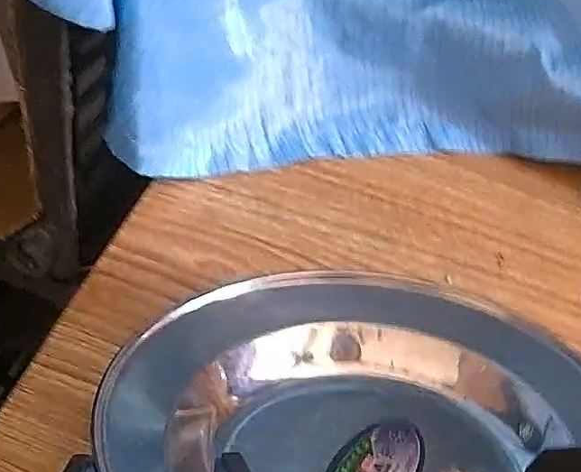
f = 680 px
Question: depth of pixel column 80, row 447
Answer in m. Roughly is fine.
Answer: Roughly 0.21 m.

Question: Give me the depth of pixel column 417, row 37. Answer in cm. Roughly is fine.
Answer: Roughly 35 cm.

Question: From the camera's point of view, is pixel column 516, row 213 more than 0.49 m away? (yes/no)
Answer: No.

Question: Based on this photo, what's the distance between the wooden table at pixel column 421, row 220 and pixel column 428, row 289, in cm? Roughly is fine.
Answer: Roughly 11 cm.

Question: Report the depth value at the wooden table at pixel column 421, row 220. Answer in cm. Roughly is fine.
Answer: Roughly 32 cm.

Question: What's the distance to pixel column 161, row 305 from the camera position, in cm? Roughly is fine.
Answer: Roughly 26 cm.

